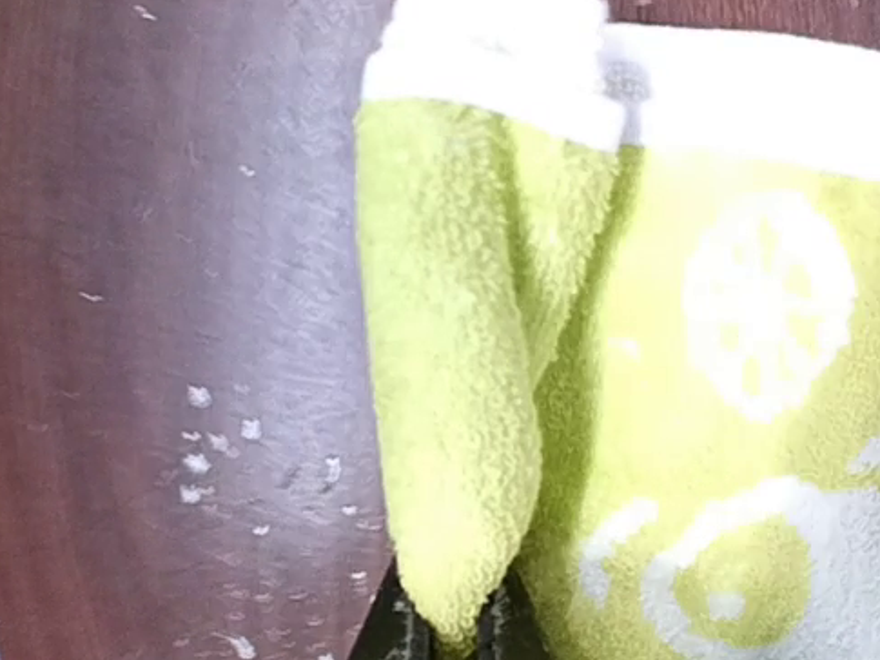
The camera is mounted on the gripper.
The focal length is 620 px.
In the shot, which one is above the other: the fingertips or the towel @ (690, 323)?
The towel @ (690, 323).

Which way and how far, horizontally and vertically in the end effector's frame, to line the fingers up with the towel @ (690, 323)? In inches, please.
Right by 1.3 inches; up by 1.7 inches.

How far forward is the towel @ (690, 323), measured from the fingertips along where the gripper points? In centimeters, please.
0.8 centimeters.

